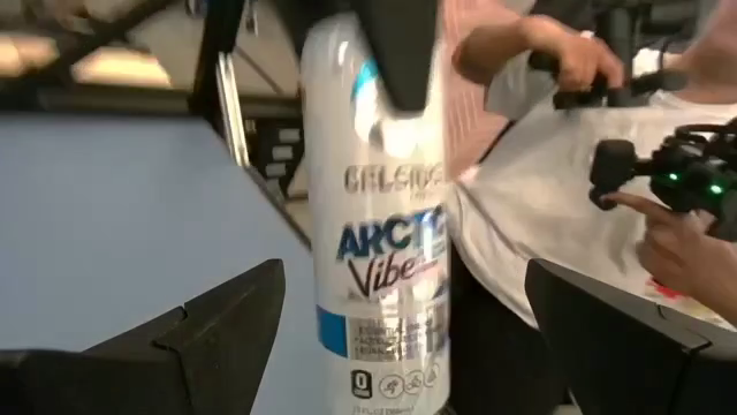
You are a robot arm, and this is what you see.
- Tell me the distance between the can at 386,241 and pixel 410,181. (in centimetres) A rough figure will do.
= 2
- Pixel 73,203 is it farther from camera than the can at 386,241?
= Yes
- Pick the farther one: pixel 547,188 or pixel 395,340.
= pixel 547,188
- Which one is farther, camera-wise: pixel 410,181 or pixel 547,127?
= pixel 547,127
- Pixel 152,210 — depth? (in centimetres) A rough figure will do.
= 45
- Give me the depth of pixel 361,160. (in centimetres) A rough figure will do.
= 10
